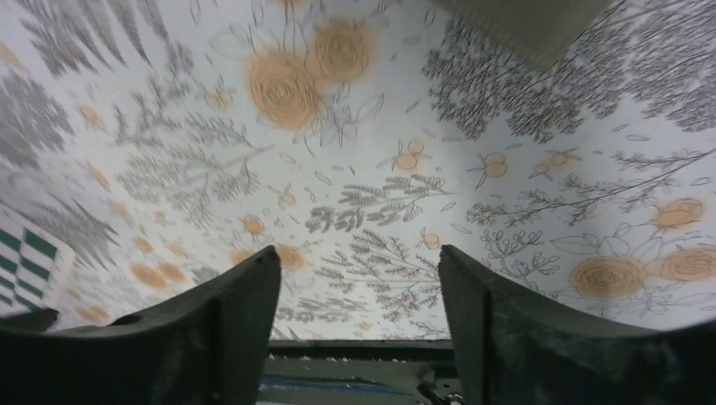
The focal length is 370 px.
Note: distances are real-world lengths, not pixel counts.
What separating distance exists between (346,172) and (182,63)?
4.37 inches

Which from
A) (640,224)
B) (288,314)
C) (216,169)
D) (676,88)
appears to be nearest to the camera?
(676,88)

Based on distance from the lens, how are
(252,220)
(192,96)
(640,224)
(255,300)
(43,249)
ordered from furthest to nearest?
(43,249), (252,220), (192,96), (640,224), (255,300)

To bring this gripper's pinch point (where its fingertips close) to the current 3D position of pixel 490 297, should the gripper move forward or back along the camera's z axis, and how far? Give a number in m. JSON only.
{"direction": "back", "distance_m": 0.059}

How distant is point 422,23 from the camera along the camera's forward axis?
0.159 metres

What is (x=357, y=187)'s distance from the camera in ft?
0.747

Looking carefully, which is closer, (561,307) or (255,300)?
(561,307)

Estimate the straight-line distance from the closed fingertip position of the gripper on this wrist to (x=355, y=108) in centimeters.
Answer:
8.3

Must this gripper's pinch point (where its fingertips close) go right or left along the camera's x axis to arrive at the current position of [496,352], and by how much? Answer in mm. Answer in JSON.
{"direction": "right", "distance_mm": 33}

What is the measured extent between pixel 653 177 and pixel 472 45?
0.110 meters

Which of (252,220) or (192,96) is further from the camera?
(252,220)

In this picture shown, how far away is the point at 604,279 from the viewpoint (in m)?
0.222

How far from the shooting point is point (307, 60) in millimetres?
184

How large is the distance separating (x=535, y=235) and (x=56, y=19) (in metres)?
0.305

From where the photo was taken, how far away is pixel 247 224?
0.918 ft

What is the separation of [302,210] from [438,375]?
0.675ft

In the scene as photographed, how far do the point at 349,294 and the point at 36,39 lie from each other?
26.9cm

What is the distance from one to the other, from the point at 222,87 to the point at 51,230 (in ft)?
1.011

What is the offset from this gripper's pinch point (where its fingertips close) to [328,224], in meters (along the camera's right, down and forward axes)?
(-0.022, -0.006, 0.106)

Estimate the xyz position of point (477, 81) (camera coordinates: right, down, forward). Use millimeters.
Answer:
(54, -58, 168)

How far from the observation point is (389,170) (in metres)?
0.213

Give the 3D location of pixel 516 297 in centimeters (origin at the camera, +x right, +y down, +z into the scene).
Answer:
(3.9, 2.3, 9.1)

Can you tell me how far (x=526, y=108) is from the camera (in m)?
0.170

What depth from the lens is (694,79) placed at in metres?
0.145

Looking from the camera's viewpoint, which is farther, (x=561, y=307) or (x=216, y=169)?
(x=216, y=169)

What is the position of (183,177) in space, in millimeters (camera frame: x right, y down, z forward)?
(-130, -21, 265)

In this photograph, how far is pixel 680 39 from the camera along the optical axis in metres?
0.138
